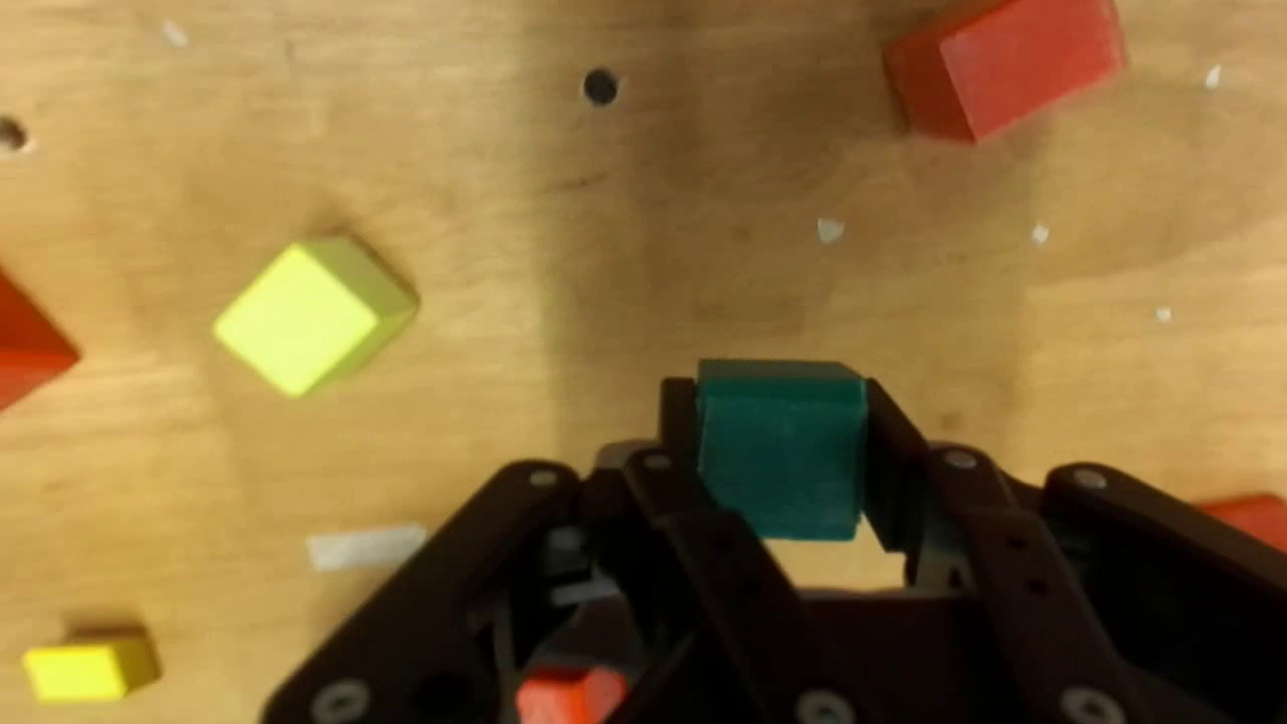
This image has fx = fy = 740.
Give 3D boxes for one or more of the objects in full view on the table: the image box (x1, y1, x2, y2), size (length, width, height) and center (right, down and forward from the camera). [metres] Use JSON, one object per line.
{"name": "yellow block", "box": [214, 237, 417, 397], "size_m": [0.037, 0.033, 0.030], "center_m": [-0.087, -0.014, 0.204]}

